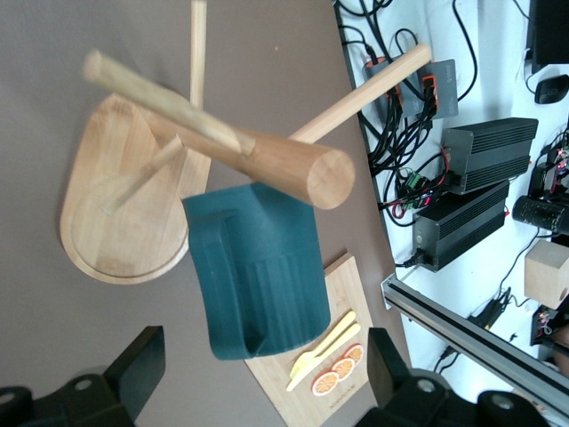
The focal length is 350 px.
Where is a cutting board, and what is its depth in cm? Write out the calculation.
Location: (299, 406)
Edge pixels: (275, 406), (365, 303)
Size in pixels = √((365 - 275)² + (406 - 303)²) = 137 px
Physical size ≈ 24.3 cm
Depth = focal length · physical size / size in pixels = 350 · 24.3 / 137 = 62.1 cm
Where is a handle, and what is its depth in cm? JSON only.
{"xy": [103, 71], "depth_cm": 11.6}
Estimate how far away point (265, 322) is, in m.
0.188
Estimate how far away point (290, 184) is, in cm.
14.4
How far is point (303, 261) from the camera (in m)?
0.195
